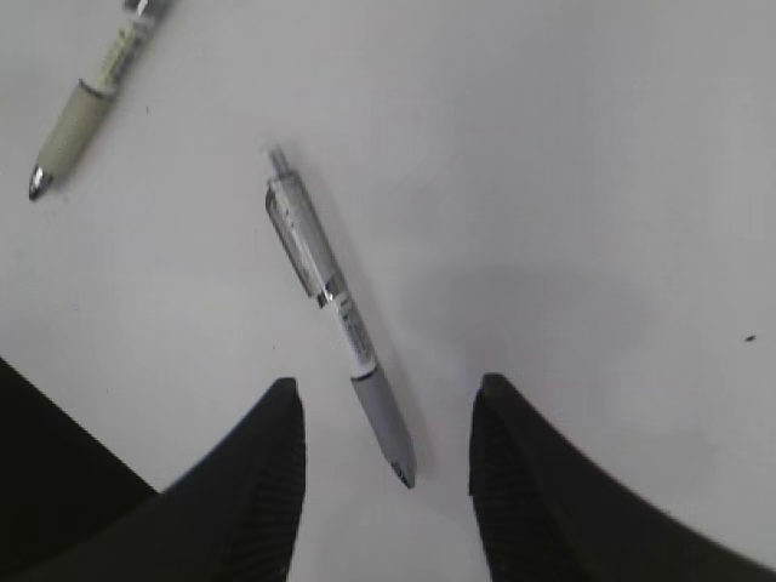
Input: What left-right and up-down translation of the end effector aligns it with the cream pen located at x=91, y=104, leaving depth alone? Tell me briefly.
Output: 0.107 m to the left and 0.036 m up should do it.
Input: Q: how far are the fingertips from the grey pen located at x=327, y=280? Tell me briefly.
Output: I'd put it at 0.116 m.
Input: Tool tip moves 0.07 m along its heading. Still short of the cream pen located at x=91, y=104 afterwards? Return a boolean.
Output: true
